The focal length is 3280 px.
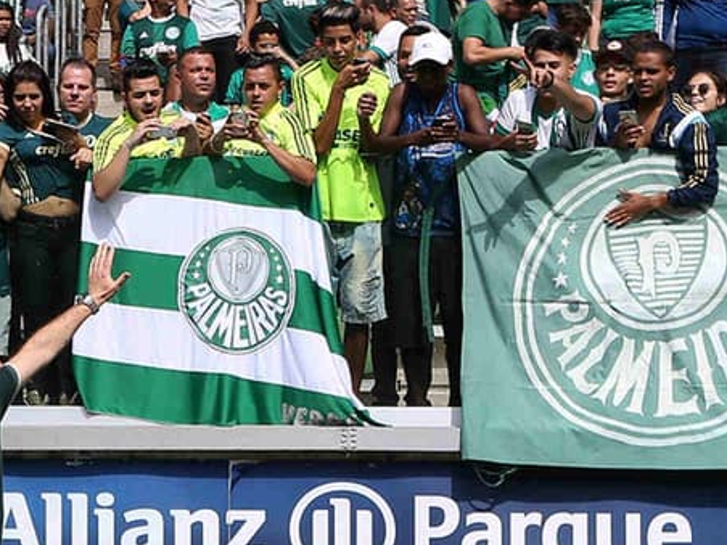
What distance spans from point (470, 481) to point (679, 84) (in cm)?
699

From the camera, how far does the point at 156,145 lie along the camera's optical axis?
53.0 ft

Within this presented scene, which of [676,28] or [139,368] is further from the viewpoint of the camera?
[676,28]

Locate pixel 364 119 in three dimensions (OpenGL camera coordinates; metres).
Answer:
(0.00, 0.75, -16.06)

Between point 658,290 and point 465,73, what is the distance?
501 centimetres

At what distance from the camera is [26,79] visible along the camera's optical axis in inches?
661

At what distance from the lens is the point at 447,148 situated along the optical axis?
16.1m

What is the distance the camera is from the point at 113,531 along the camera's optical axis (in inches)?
621

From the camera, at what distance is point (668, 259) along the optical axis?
50.3 ft

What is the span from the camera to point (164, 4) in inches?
950

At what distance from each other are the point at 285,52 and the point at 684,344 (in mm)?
8458

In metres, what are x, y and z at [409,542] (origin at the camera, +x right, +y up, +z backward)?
(0.22, -1.28, -15.59)

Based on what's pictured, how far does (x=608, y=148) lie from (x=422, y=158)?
42.5 inches

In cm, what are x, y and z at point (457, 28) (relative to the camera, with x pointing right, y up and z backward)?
(58, 151, -2033)

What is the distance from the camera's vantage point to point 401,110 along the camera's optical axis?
53.4 feet

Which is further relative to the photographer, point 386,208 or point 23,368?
point 386,208

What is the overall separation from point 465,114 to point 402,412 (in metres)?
1.54

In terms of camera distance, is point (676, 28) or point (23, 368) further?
point (676, 28)

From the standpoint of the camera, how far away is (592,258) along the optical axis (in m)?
15.4

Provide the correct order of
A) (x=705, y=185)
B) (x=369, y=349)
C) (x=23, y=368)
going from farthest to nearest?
1. (x=369, y=349)
2. (x=705, y=185)
3. (x=23, y=368)

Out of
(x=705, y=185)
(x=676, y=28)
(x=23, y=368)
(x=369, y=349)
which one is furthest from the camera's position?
(x=676, y=28)

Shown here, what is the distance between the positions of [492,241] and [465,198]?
266mm

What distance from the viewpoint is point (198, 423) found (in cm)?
1574
